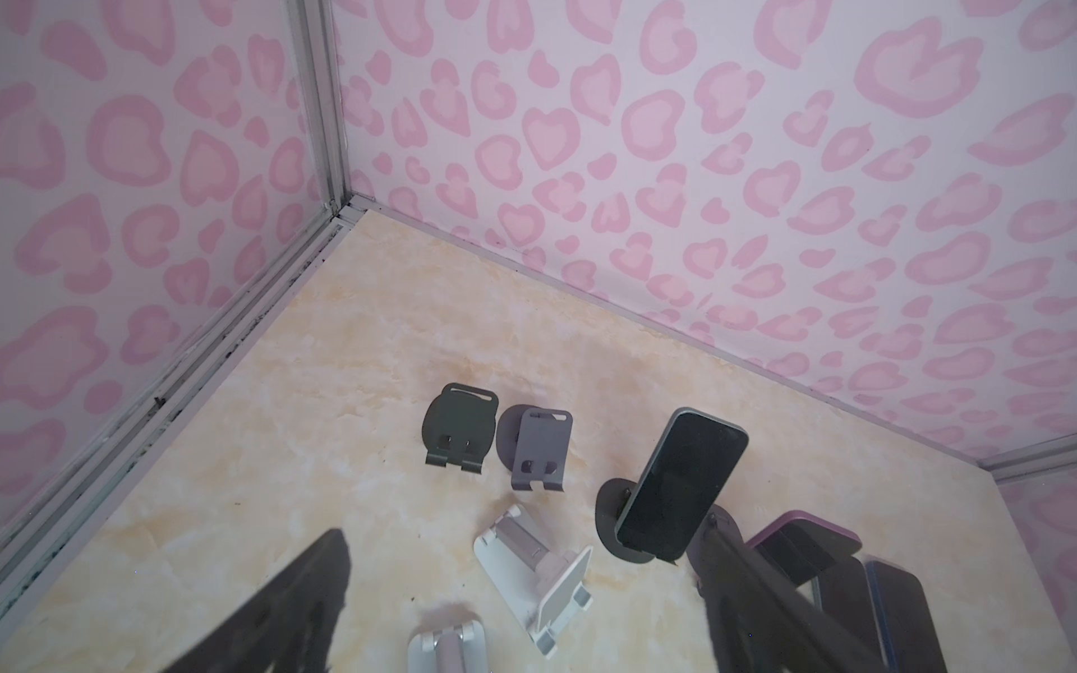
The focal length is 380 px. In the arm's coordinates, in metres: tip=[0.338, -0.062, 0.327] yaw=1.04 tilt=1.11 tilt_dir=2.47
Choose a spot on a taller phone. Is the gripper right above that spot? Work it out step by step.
Taller phone: pixel (681, 481)
Going straight down, the gripper lands at: (424, 610)
Gap right in the image ~ 0.210 m
Gap up in the image ~ 0.087 m
Image right, in the arm's axes = (cos(yaw), sin(yaw)) = (cos(1.04), sin(1.04)) = (0.506, 0.862)
Image up, in the arm's axes = (-sin(yaw), cos(yaw)) = (-0.862, 0.506)
Move = gap right * image right + gap up * image up = 0.210 * (0.506, 0.862) + 0.087 * (-0.862, 0.506) = (0.031, 0.225) m
Goal = tip + move = (0.338, -0.062) + (0.031, 0.225) = (0.369, 0.163) m
Distance to move = sqrt(0.031**2 + 0.225**2) = 0.227 m
Lined up (within 0.02 m)? 0.227 >= 0.02, so no
